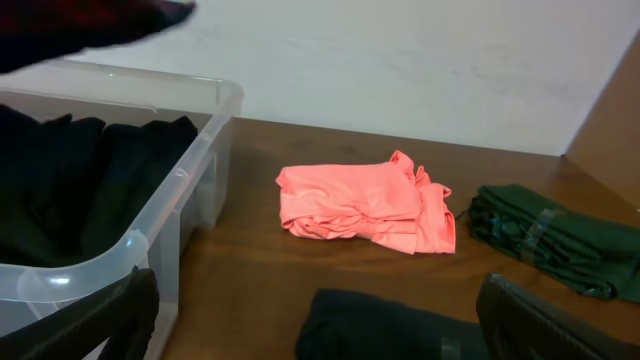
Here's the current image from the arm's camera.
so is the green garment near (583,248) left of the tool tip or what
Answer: nope
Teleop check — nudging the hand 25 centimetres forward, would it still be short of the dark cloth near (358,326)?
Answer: nope
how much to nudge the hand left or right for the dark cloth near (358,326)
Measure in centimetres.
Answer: right: 3.1 centimetres
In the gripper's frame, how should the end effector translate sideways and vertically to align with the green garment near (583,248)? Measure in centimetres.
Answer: right: 27.1 centimetres; down: 13.0 centimetres
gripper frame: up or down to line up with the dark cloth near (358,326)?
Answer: down
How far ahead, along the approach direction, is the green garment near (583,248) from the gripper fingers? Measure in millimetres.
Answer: 199 millimetres
